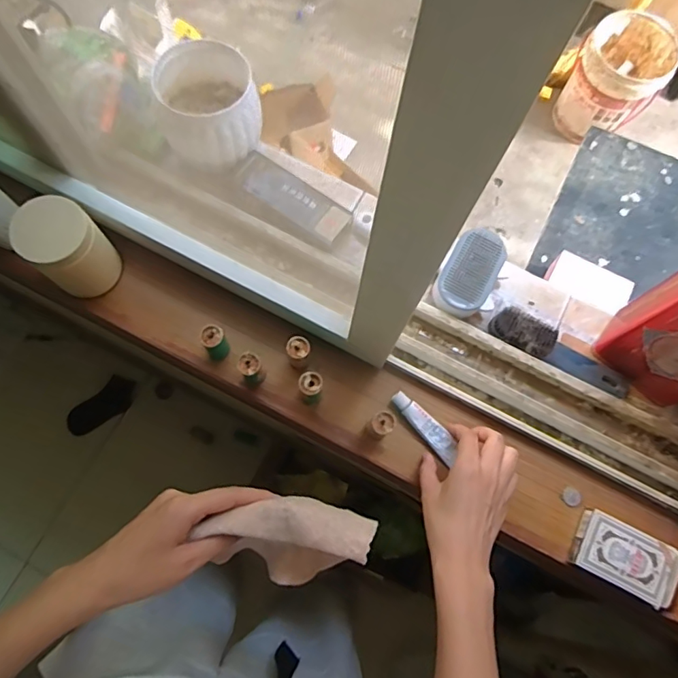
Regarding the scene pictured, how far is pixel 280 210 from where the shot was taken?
1.886ft

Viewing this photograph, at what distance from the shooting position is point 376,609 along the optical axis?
1057 mm

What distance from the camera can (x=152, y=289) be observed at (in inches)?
22.16

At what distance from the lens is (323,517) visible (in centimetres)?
39.0

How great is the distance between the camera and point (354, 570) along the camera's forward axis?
3.624 ft

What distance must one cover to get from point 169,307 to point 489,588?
420 mm

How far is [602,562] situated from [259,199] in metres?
0.524

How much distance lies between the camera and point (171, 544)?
0.368 meters

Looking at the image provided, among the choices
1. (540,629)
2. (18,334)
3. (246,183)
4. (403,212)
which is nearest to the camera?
(403,212)

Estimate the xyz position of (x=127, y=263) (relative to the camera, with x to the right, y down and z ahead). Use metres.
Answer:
(-0.236, -0.084, 0.564)

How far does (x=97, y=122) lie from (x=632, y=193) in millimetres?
1328

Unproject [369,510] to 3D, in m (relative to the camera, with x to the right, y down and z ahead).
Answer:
(0.069, 0.389, 1.147)

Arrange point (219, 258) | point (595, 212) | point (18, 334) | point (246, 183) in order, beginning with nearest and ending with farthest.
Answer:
point (219, 258), point (246, 183), point (595, 212), point (18, 334)

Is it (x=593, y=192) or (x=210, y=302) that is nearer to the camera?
(x=210, y=302)

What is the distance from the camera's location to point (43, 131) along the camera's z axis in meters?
0.478

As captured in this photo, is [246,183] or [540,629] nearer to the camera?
[246,183]

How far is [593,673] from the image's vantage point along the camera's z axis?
107.5cm

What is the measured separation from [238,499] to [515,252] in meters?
1.857

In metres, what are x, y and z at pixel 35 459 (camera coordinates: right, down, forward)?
(-0.937, 0.370, 1.556)

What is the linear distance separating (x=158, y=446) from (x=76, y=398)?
15.44 inches

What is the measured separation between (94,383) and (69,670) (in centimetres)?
122.6

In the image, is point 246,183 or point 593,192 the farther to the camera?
point 593,192

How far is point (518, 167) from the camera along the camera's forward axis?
7.034ft
